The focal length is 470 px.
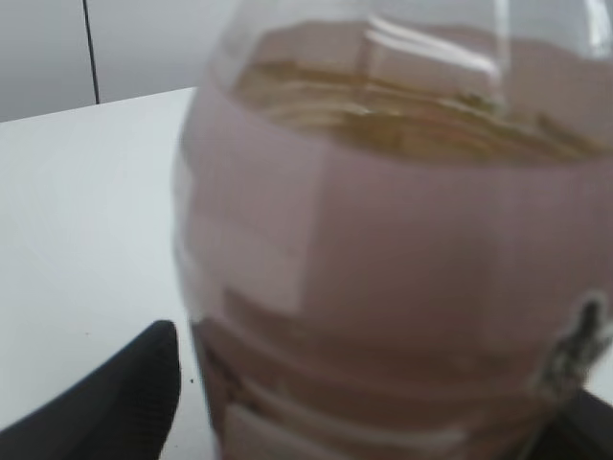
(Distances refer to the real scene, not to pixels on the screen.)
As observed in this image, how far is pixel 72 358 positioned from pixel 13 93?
283mm

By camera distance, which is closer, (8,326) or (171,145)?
(8,326)

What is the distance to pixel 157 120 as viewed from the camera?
36.5cm

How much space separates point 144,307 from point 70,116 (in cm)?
18.9

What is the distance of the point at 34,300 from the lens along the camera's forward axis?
0.217m

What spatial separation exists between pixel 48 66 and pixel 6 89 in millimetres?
38

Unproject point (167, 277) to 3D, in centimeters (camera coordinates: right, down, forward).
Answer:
(-7.2, 3.2, 24.3)

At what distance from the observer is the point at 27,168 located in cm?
29.0

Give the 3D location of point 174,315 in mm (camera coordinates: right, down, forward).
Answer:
(-63, 49, 226)

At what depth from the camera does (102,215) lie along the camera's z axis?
0.271m

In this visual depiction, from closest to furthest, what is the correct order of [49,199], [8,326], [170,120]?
1. [8,326]
2. [49,199]
3. [170,120]

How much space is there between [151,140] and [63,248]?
0.399 feet

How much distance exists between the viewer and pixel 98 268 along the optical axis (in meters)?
0.239

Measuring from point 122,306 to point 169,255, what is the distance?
0.135 feet

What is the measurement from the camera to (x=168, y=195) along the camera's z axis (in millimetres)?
296

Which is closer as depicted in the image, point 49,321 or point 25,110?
point 49,321

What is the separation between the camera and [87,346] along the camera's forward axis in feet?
0.671

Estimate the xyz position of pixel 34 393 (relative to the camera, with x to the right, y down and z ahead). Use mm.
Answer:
(-105, 69, 184)

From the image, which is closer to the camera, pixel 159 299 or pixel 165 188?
pixel 159 299

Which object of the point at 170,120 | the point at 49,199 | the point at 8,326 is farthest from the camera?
the point at 170,120

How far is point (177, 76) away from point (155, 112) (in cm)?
9.5

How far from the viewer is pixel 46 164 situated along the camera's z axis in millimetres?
296

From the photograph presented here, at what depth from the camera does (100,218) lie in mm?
268
